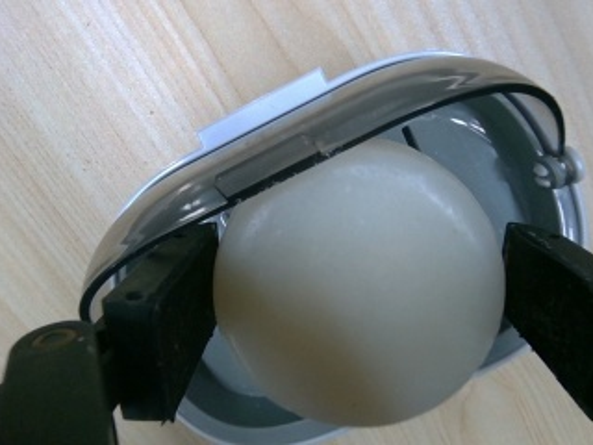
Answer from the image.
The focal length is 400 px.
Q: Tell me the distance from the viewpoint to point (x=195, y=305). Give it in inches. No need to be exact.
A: 3
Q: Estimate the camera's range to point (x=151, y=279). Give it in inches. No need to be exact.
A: 3
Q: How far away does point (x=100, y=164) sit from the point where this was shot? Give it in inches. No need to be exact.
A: 6
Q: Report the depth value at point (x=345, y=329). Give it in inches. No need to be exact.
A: 3
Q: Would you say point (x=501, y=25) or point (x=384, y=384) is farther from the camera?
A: point (x=501, y=25)
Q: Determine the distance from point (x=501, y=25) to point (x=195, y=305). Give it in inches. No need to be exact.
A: 5
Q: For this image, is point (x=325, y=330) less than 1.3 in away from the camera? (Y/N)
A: N
